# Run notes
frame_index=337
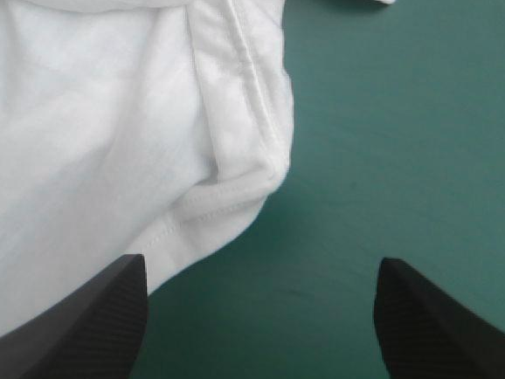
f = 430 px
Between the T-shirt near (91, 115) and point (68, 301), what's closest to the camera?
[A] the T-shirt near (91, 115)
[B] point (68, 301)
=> [B] point (68, 301)
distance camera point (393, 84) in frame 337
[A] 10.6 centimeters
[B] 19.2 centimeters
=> [B] 19.2 centimeters
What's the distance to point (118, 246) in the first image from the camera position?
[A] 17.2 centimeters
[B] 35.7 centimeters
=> [A] 17.2 centimeters
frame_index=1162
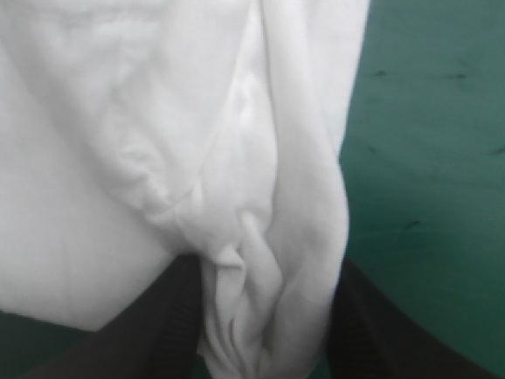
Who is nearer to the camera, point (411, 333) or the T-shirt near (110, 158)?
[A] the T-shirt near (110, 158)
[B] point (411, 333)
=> [B] point (411, 333)
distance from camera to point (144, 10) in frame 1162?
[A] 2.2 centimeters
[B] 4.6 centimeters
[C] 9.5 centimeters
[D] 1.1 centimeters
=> [C] 9.5 centimeters
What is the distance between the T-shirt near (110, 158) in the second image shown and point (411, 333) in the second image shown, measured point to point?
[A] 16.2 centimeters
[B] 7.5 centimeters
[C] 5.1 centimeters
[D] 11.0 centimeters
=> [B] 7.5 centimeters
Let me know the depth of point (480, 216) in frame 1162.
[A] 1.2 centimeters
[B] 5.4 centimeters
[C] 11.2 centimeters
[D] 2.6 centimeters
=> [C] 11.2 centimeters
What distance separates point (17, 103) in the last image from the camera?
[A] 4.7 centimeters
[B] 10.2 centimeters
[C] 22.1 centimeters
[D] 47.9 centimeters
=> [B] 10.2 centimeters
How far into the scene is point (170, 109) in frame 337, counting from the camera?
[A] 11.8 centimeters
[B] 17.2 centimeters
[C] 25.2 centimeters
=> [B] 17.2 centimeters
